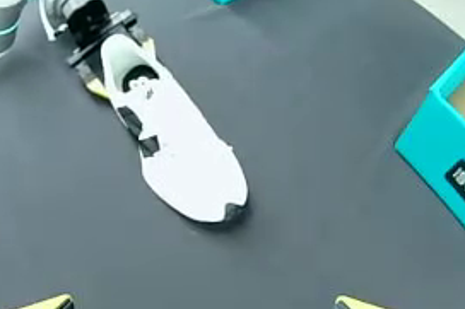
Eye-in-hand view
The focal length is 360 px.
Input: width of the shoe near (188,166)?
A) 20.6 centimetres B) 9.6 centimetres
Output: B)
